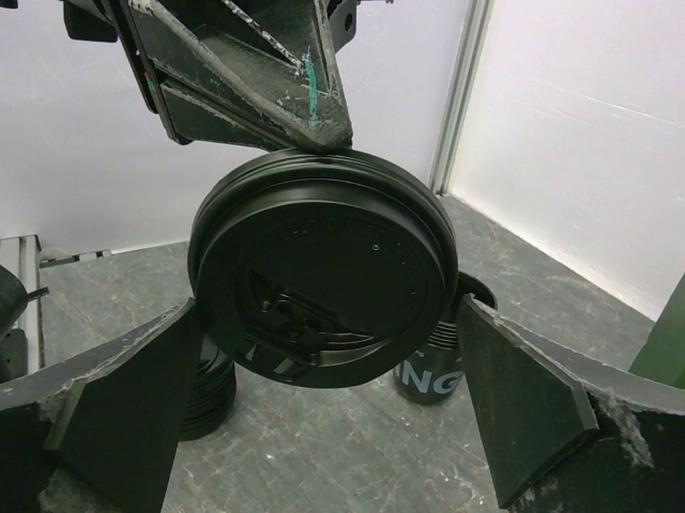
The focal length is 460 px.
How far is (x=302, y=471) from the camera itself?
384 mm

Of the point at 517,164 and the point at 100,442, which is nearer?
the point at 100,442

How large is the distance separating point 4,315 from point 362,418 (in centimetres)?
31.0

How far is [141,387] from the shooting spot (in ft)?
0.332

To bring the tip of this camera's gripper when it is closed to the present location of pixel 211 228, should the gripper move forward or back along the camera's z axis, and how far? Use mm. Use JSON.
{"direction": "back", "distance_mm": 20}

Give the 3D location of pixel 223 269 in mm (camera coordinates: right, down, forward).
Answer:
(-34, 4, 132)

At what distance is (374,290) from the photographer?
137 millimetres

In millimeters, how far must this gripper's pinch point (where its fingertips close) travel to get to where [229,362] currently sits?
264

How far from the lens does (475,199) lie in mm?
898

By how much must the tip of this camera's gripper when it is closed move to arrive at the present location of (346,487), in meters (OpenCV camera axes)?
(0.007, 0.172, 0.227)

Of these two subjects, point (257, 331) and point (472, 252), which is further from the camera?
point (472, 252)

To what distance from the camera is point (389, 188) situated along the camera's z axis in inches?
4.90

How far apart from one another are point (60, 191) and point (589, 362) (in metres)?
0.694

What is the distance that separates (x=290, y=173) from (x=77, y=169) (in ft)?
2.010

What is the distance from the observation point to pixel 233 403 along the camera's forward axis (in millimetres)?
434

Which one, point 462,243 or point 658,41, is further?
point 462,243

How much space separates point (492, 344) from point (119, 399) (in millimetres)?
87

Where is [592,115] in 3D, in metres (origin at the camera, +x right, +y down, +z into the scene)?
(0.362, -0.204, 0.674)

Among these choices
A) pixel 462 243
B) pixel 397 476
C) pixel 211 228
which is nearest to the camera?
pixel 211 228

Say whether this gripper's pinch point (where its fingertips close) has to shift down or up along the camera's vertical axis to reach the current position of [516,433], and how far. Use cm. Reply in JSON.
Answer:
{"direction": "down", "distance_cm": 2.2}

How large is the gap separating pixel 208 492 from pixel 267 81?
1.102 ft

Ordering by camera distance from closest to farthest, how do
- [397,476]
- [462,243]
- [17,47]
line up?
1. [397,476]
2. [17,47]
3. [462,243]

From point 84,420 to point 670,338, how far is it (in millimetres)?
416

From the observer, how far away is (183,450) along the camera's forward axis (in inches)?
15.26

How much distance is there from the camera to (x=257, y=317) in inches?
5.65

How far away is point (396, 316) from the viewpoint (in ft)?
0.467

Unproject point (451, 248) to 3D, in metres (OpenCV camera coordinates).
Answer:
(0.031, -0.002, 0.134)
